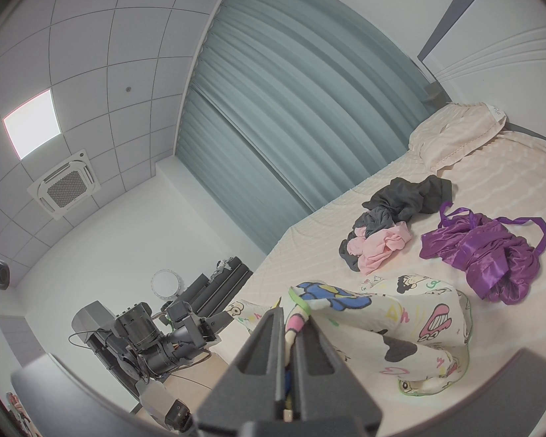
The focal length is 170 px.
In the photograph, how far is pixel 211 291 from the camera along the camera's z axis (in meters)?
2.570

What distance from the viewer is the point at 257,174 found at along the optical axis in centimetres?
228.3

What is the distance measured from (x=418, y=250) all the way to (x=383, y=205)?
8.76 inches

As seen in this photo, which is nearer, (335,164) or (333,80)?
(333,80)

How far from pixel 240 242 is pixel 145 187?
2276 millimetres

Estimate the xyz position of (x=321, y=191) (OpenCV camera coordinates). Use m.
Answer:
(0.551, -0.310, 1.910)

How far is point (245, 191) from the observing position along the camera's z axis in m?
2.620

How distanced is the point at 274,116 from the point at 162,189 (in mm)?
2771

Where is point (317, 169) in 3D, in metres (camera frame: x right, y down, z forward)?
(0.477, -0.530, 1.786)

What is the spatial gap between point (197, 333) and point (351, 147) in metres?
1.727

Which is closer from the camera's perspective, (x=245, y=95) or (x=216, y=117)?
(x=245, y=95)

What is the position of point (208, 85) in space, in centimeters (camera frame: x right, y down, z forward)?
(-88.4, -177.6, 187.0)

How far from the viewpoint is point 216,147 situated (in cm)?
243.4

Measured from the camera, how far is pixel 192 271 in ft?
9.421

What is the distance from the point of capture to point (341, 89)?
1213mm

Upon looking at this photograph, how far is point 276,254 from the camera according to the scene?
155.1cm

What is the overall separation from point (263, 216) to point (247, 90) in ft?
5.761

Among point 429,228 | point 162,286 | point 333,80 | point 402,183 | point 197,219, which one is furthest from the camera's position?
point 197,219

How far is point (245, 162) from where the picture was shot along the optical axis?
227.2 centimetres

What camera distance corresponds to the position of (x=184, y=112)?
7.886 ft

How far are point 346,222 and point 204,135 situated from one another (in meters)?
2.499

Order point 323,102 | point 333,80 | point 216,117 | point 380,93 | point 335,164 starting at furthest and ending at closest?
point 216,117, point 335,164, point 323,102, point 333,80, point 380,93
